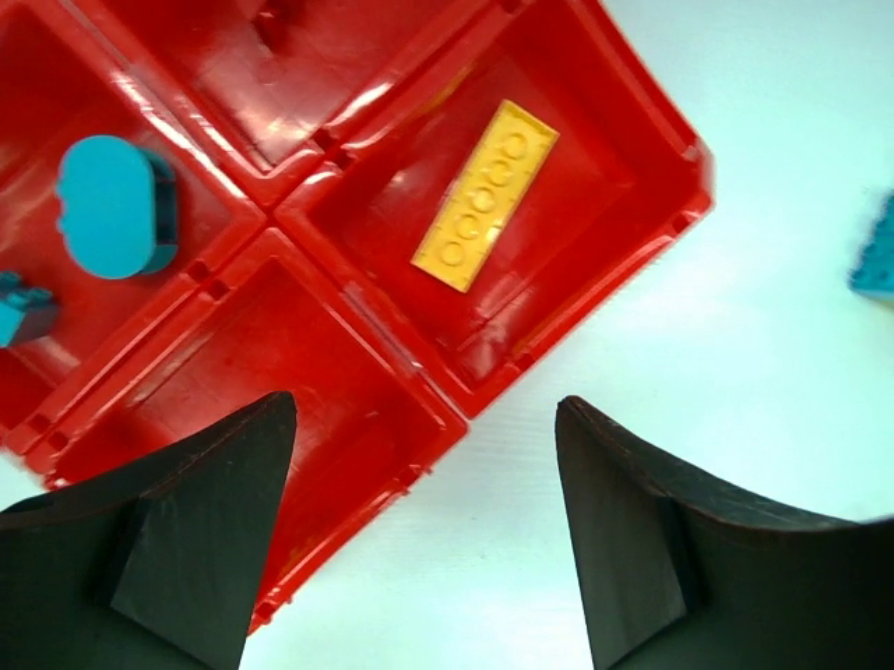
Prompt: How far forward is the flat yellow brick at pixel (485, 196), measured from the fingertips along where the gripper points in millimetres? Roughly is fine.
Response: 157 millimetres from the fingertips.

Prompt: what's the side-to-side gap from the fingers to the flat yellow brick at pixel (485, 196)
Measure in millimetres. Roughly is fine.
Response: 27 millimetres right, approximately.

